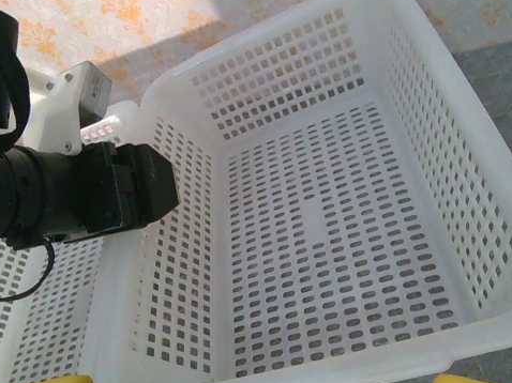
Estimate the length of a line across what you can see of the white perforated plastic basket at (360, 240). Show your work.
Actual size ~ 27.9 cm
Edges: (98, 280), (502, 140)
Size in pixels = sqrt((502 - 98)**2 + (280 - 140)**2) = 428 px
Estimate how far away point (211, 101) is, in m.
0.45
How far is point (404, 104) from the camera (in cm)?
37.5
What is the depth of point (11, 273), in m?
0.48
